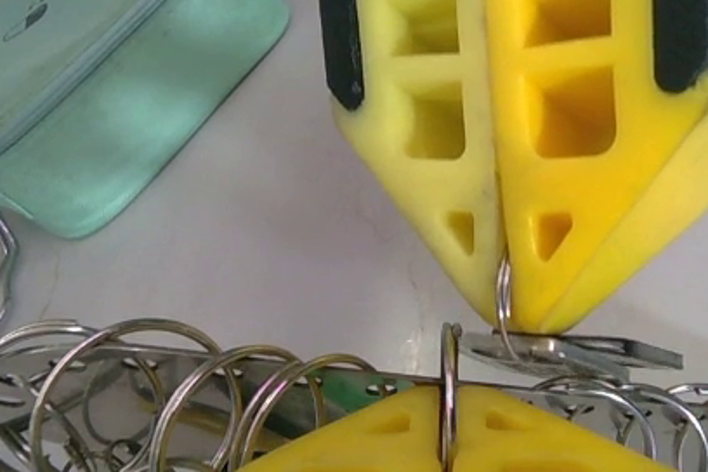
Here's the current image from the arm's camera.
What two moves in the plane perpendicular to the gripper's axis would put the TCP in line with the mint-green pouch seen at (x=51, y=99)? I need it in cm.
left: 22.0 cm, then down: 5.5 cm

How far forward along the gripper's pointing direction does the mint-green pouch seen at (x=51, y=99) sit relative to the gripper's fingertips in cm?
28.7 cm

